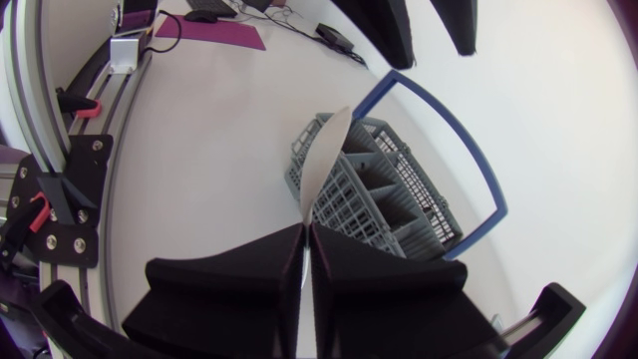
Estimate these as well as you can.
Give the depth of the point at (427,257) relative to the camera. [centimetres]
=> 22.7
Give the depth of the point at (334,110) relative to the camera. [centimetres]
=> 55.7
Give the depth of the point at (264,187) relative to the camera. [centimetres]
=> 31.4
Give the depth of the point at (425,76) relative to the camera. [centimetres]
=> 77.2
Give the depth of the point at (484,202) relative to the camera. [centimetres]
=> 58.3
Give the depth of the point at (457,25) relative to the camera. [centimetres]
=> 9.5
